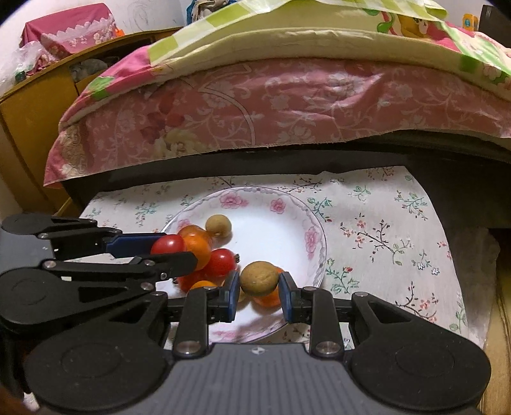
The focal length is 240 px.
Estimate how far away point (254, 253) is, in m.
0.245
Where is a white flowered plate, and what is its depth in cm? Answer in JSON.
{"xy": [275, 229], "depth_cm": 25.7}
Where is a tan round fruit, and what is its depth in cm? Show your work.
Position in the image: (259, 275)
Edge pixels: (259, 261), (259, 296)
Span in the image = 296 - 261 = 35 px
Actual span ≈ 2.1 cm
Distance = focal length × actual span / span in the image = 240 × 2.1 / 35 = 14.4 cm
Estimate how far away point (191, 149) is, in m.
0.314
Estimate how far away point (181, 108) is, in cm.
28.7
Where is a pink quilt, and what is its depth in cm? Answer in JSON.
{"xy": [268, 102], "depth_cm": 26.5}
